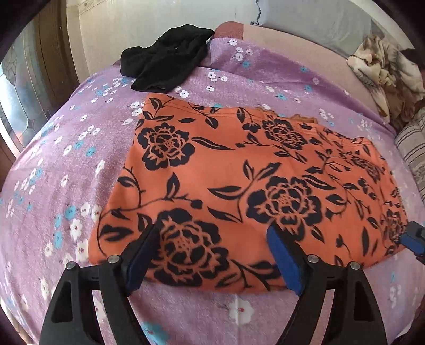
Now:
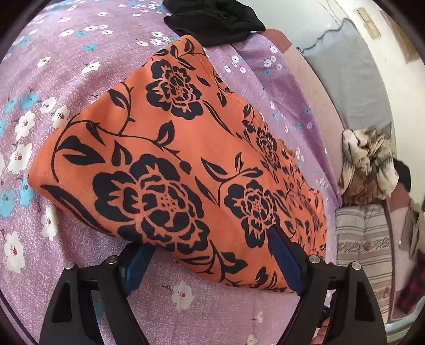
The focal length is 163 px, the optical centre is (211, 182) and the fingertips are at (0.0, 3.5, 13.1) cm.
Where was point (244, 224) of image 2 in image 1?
[275, 226]
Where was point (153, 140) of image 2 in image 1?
[164, 197]
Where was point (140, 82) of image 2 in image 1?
[136, 158]
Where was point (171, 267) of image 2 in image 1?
[217, 290]
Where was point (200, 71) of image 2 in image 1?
[179, 114]
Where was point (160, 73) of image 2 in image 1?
[146, 141]
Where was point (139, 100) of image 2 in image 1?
[142, 173]
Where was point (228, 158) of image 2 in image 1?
[236, 173]
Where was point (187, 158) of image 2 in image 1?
[196, 195]
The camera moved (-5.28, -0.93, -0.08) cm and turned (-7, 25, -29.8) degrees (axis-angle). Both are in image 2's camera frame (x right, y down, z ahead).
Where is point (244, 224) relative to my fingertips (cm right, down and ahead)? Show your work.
Match in image 1: (275, 226)
Lens distortion: small
Corrected for the turn = (275, 226) rotated by (7, -25, 29.8) degrees = (180, 211)
Shift in x = 180 - 244 = -64 px
Pixels from centre = 180 - 211 = -31 px
Depth = (focal length · move right - pixels from centre · move ahead) / shift = (163 · (-5.28) - (-31) · (-0.08)) / (-64) = (-860.64 - 2.48) / (-64) = -863.12 / (-64) = 13.5 cm
Right of the camera = (x - centre x) · depth / focal length = (244 - 211) · 13.5 / 163 = 2.7 cm
Down from the camera = (y - centre y) · depth / focal length = (224 - 182) · 13.5 / 163 = 3.5 cm
From the fingertips = (right, down, depth) - fingertips = (2.7, 3.5, 13.5) - (0.0, 3.5, 13.1) = (2.7, 0.0, 0.4) cm
Would closing now pinch that exact spot? maybe
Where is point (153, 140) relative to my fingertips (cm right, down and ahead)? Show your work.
Match in image 1: (164, 197)
Lens distortion: small
Corrected for the turn = (164, 197) rotated by (7, -25, 29.8) degrees = (76, 125)
Shift in x = 76 - 153 = -77 px
Pixels from centre = 76 - 211 = -135 px
Depth = (focal length · move right - pixels from centre · move ahead) / shift = (163 · (-5.28) - (-135) · (-0.08)) / (-77) = (-860.64 - 10.8) / (-77) = -871.44 / (-77) = 11.3 cm
Right of the camera ≈ -4.3 cm
Down from the camera ≈ -3.1 cm
From the fingertips = (right, down, depth) - fingertips = (-4.3, -3.1, 11.3) - (0.0, 3.5, 13.1) = (-4.3, -6.6, -1.8) cm
Would closing now pinch that exact spot? no
